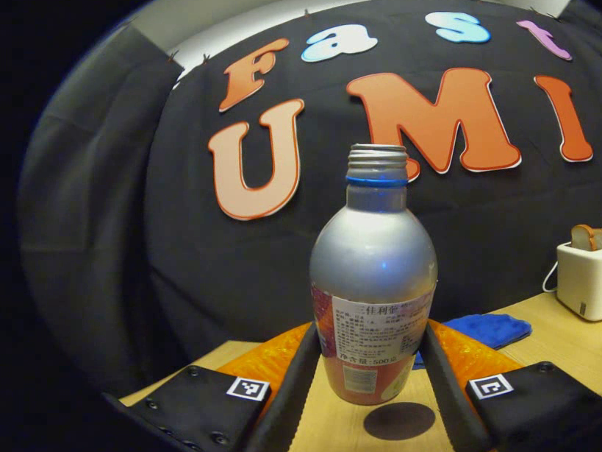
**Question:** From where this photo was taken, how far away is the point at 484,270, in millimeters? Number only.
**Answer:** 391

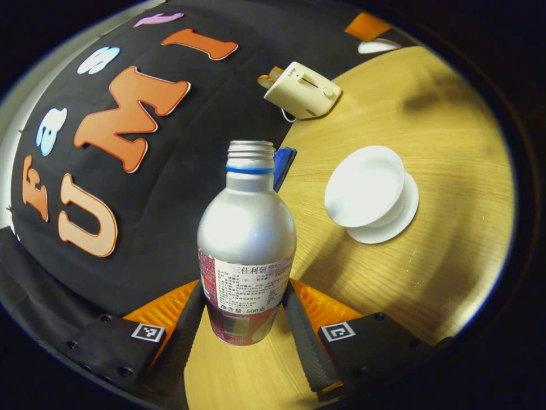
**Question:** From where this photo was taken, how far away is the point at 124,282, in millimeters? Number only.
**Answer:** 470

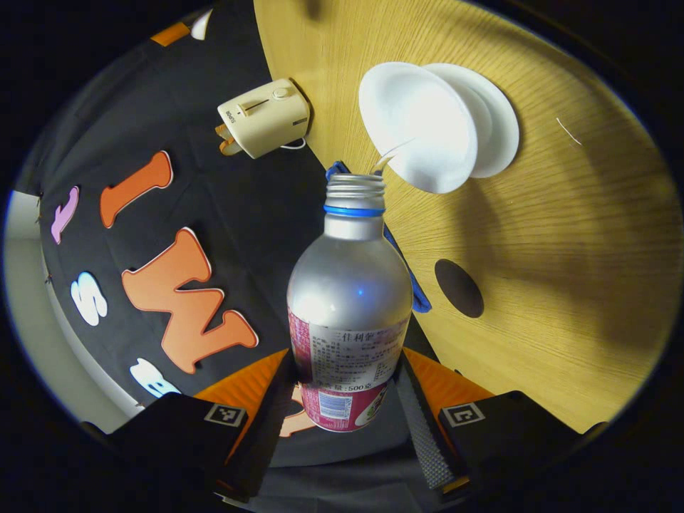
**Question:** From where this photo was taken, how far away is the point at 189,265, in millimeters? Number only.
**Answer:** 496

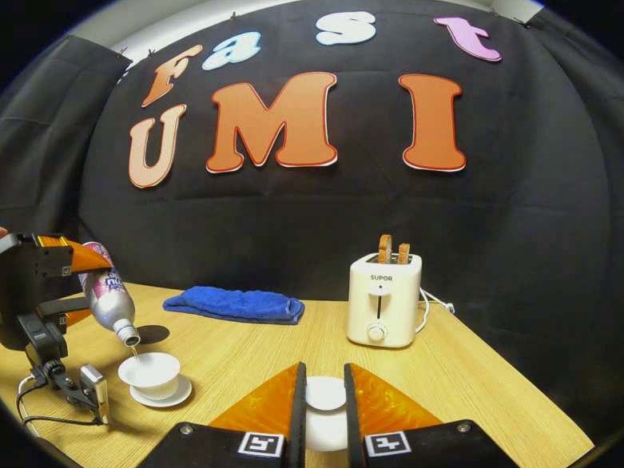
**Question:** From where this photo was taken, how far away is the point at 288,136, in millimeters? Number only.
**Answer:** 590

